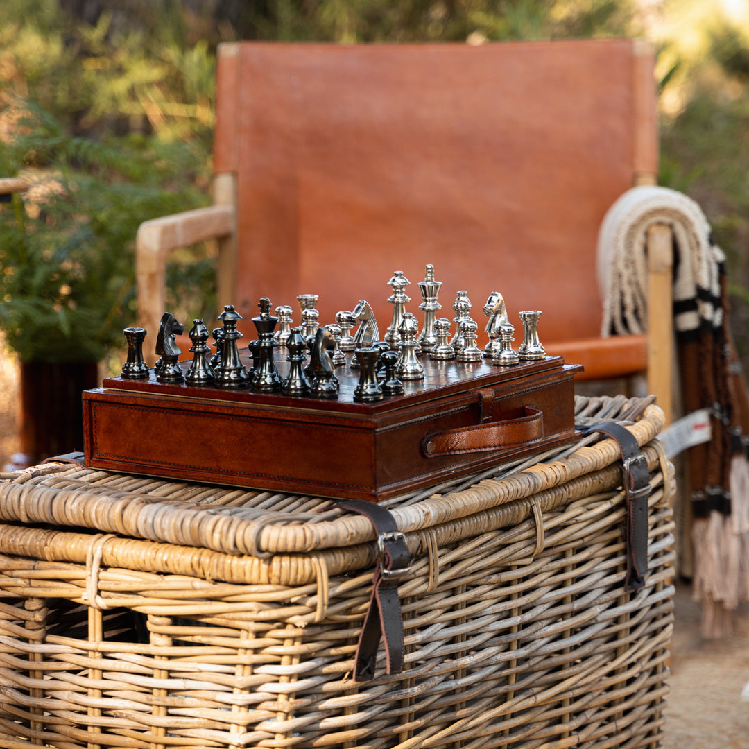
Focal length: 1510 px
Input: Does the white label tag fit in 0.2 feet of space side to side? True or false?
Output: true
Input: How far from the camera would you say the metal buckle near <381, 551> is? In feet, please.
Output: approximately 3.8 feet
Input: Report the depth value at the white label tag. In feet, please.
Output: approximately 6.4 feet
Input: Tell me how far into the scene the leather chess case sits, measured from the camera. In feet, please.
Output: approximately 4.0 feet
